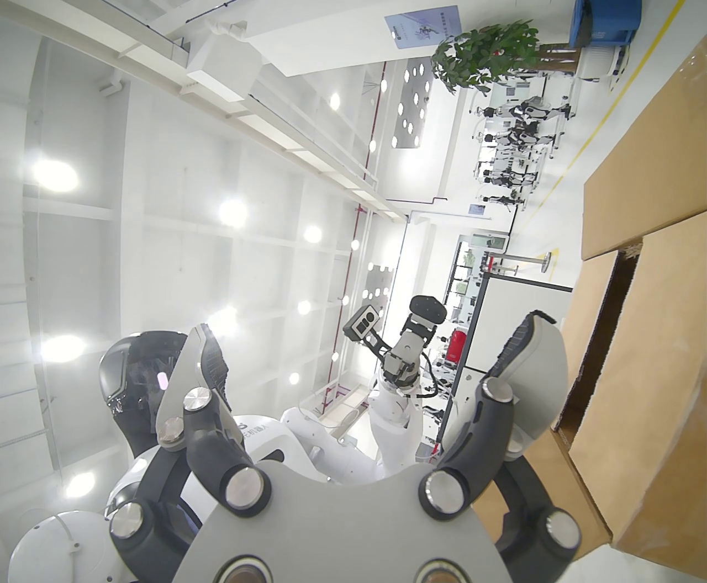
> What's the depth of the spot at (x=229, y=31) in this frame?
370.2 centimetres
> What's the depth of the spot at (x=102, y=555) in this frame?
25.6 centimetres
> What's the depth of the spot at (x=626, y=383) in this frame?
21.7 centimetres
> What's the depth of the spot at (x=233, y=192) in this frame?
538.2 centimetres
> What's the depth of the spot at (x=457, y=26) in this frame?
271.7 centimetres
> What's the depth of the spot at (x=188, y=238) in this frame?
492.3 centimetres
